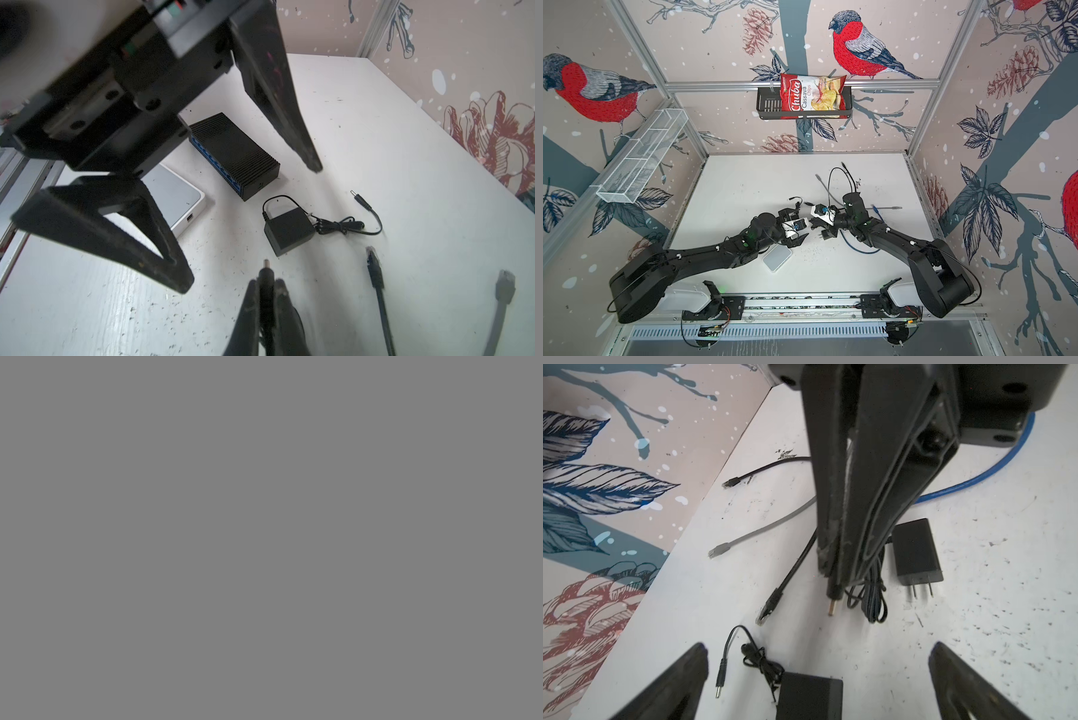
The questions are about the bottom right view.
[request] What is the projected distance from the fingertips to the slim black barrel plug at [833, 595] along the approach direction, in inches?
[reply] Still 0.6 in.
